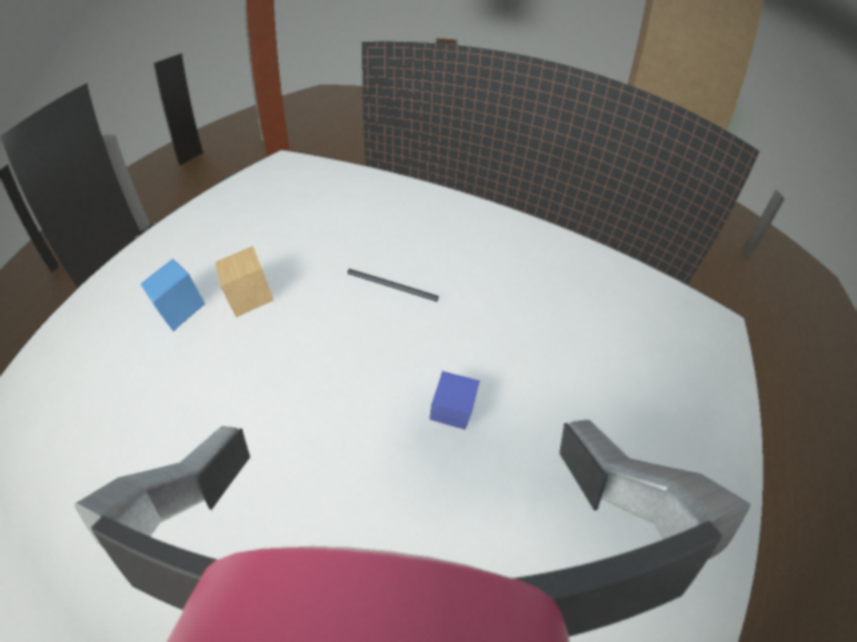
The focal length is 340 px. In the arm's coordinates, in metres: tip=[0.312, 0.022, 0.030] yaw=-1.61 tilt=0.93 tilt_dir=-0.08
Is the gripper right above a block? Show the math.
Block: pixel (454, 400)
Going straight down, the gripper lands at: (403, 500)
Error right in the image ≈ 0.029 m
Error up in the image ≈ 0.053 m
Image right, in the arm's axes = (cos(yaw), sin(yaw)) = (cos(-1.61), sin(-1.61)) = (-0.039, -0.999)
Image up, in the arm's axes = (-sin(yaw), cos(yaw)) = (0.999, -0.039)
Move = error right · image right + error up · image up = 0.029 · (-0.039, -0.999) + 0.053 · (0.999, -0.039) = (0.052, -0.031) m
New position = tip + move = (0.312, 0.022) + (0.052, -0.031) = (0.364, -0.009) m
Distance to move = √(0.052² + (-0.031)²) = 0.061 m
Lined up (within 0.02 m)? 0.061 ≥ 0.02, so no
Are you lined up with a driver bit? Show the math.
Driver bit: pixel (393, 285)
Going straight down, the gripper lands at: (403, 500)
Error right in the image ≈ -0.011 m
Error up in the image ≈ 0.168 m
Image right, in the arm's axes = (cos(yaw), sin(yaw)) = (cos(-1.61), sin(-1.61)) = (-0.039, -0.999)
Image up, in the arm's axes = (-sin(yaw), cos(yaw)) = (0.999, -0.039)
Move = error right · image right + error up · image up = -0.011 · (-0.039, -0.999) + 0.168 · (0.999, -0.039) = (0.168, 0.004) m
New position = tip + move = (0.312, 0.022) + (0.168, 0.004) = (0.480, 0.026) m
Distance to move = √(0.168² + 0.004²) = 0.168 m
Lined up (within 0.02 m)? 0.168 ≥ 0.02, so no
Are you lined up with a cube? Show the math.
Cube: pixel (173, 293)
Going straight down, the gripper lands at: (403, 500)
Error right in the image ≈ -0.192 m
Error up in the image ≈ 0.132 m
Image right, in the arm's axes = (cos(yaw), sin(yaw)) = (cos(-1.61), sin(-1.61)) = (-0.039, -0.999)
Image up, in the arm's axes = (-sin(yaw), cos(yaw)) = (0.999, -0.039)
Move = error right · image right + error up · image up = -0.192 · (-0.039, -0.999) + 0.132 · (0.999, -0.039) = (0.139, 0.187) m
New position = tip + move = (0.312, 0.022) + (0.139, 0.187) = (0.451, 0.209) m
Distance to move = √(0.139² + 0.187²) = 0.233 m
Lined up (within 0.02 m)? 0.233 ≥ 0.02, so no
